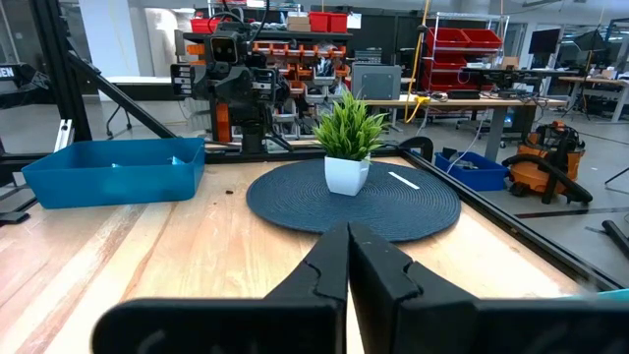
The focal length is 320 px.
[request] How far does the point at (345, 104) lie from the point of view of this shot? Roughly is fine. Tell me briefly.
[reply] Its depth is about 0.5 m.
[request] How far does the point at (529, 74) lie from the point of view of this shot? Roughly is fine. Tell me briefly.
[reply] Its depth is about 3.3 m.
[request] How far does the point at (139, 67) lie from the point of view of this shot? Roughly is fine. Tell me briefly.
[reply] Its depth is about 4.3 m.
